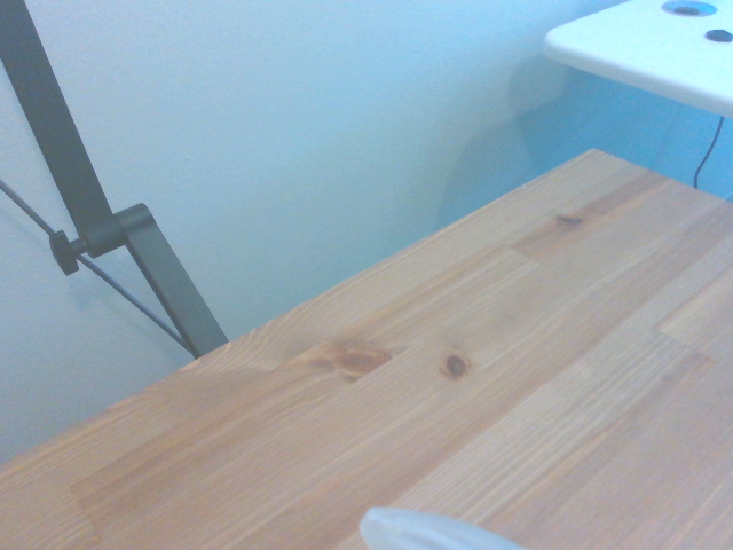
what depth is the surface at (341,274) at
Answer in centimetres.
90.7 centimetres
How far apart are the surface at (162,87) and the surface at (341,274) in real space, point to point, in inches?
14.4 inches
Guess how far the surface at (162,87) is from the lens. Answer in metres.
0.616 metres
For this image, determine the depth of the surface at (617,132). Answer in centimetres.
115.6 centimetres
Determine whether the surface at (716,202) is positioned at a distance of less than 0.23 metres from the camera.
no
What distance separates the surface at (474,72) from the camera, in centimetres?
86.0 centimetres
